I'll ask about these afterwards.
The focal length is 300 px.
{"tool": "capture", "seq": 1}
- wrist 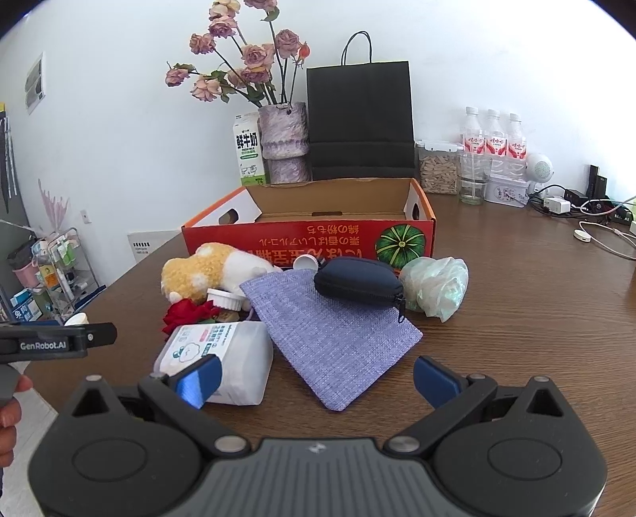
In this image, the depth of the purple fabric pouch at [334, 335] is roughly 23.5 centimeters.
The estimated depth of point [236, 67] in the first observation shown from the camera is 68.7 centimeters.
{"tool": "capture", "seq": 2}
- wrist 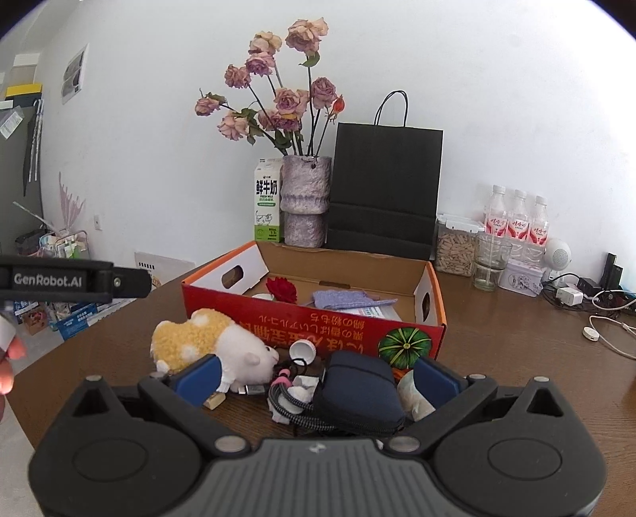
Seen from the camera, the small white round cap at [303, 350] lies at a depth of 33.9 centimeters.
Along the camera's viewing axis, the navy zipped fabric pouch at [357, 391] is 21.1 centimeters out.
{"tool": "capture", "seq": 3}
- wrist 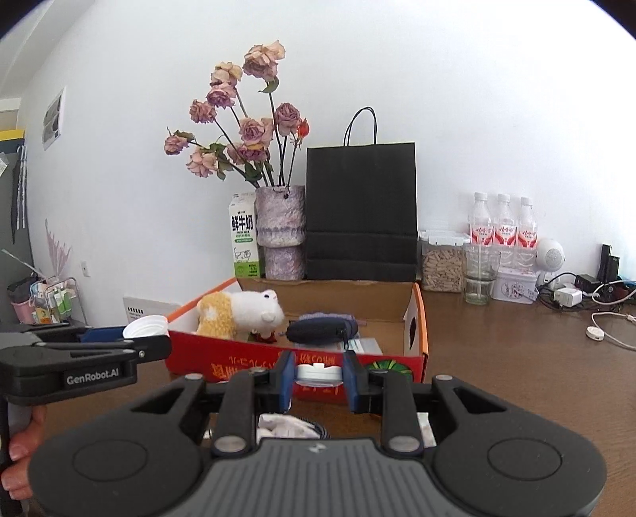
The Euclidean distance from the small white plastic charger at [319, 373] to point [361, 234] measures 54.1 centimeters.
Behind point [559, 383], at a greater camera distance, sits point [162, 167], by 62.5 centimeters.
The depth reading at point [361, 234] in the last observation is 64.4 centimeters.
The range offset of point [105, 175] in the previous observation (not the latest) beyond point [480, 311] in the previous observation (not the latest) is 64.6 centimeters.
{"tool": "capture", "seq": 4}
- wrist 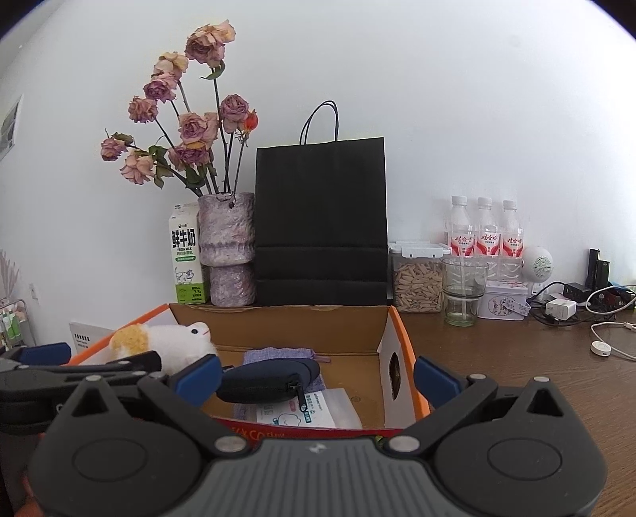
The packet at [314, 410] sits 21.4 centimeters from the camera.
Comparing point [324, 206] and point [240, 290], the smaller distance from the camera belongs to point [324, 206].
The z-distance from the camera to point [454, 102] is 51.2 centimeters.
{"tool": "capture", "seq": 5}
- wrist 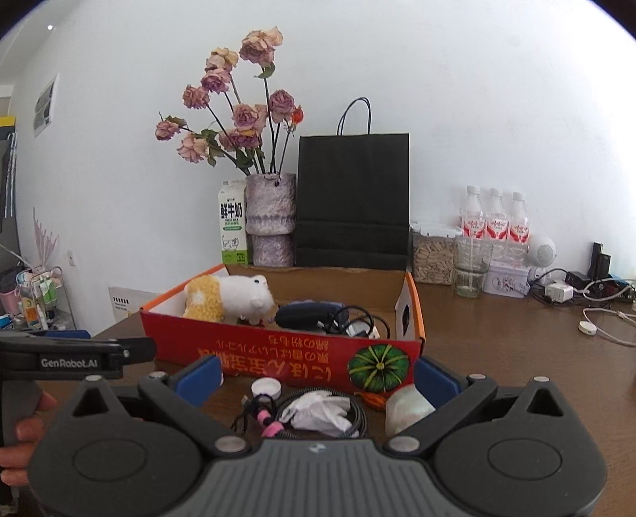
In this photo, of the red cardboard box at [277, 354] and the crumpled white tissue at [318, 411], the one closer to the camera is the crumpled white tissue.
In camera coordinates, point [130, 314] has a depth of 112.1 centimeters.
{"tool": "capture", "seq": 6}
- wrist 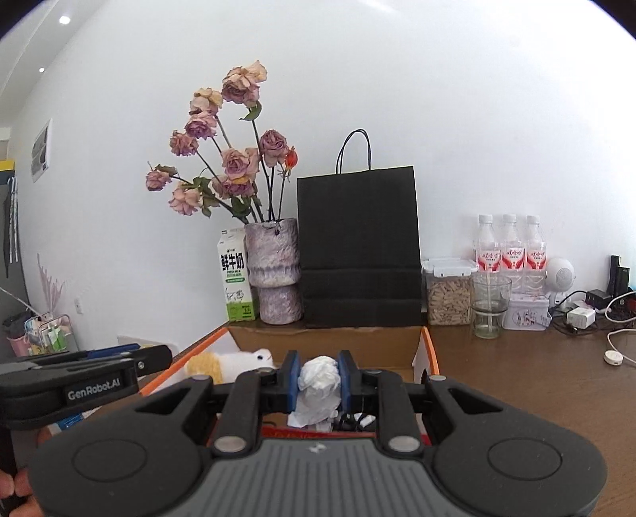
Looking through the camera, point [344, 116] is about 62.3 centimeters away.
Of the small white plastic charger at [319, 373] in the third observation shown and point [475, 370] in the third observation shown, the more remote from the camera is point [475, 370] in the third observation shown.
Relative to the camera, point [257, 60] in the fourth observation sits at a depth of 56.4 centimeters.
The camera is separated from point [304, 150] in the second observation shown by 69.7 centimeters.
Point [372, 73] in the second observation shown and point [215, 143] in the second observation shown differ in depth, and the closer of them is point [372, 73] in the second observation shown.
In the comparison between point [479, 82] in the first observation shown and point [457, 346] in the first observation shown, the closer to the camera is point [457, 346] in the first observation shown.
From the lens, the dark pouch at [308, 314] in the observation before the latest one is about 30.9 centimeters away.
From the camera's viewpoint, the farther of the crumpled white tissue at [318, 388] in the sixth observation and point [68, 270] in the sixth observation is point [68, 270] in the sixth observation.
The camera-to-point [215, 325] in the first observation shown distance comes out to 23.4 centimeters.
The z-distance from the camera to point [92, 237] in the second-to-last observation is 107.3 centimeters.
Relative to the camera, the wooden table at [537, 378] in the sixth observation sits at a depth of 33.8 centimeters.
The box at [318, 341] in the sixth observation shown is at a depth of 45.8 centimeters.
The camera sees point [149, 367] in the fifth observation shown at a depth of 32.6 centimeters.
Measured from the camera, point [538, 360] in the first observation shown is 21.0 centimeters away.
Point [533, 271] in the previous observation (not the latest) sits 59.1 centimeters from the camera.
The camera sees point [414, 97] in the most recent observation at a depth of 56.2 centimeters.
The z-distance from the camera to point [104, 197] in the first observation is 111.8 centimeters.
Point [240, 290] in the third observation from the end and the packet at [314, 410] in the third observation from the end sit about 44.4 centimeters from each other.
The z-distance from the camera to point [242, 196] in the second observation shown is 90.5 centimeters.
